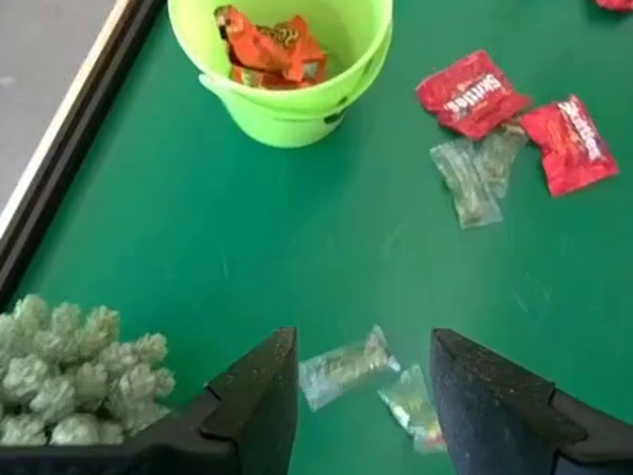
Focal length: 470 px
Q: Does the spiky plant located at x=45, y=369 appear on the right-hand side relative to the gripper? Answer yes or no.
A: no
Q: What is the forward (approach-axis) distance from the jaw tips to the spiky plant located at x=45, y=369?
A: roughly 5 in
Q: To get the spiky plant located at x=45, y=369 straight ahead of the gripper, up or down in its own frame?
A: down
